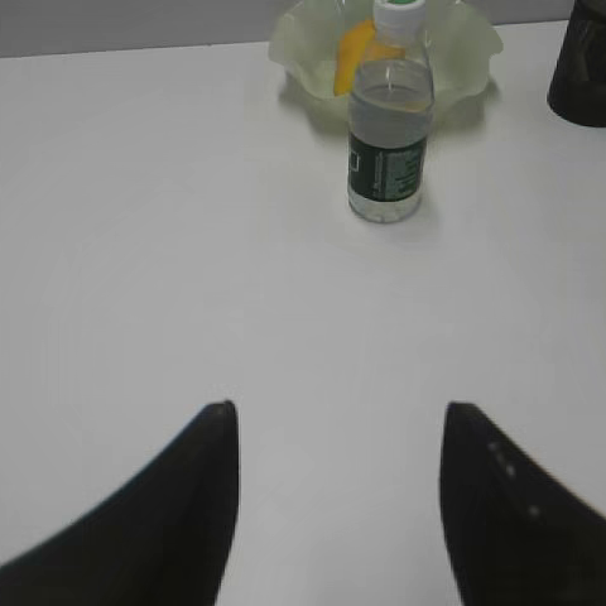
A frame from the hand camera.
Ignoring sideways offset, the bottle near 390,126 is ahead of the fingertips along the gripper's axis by 33.4 centimetres.
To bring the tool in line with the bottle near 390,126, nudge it right.
